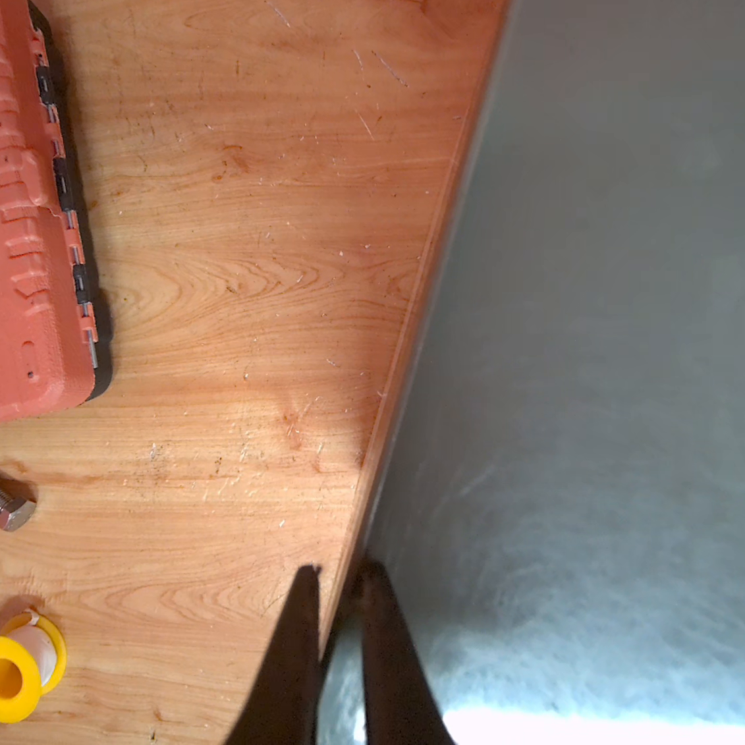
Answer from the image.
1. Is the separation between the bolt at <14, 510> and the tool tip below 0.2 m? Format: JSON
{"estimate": false}
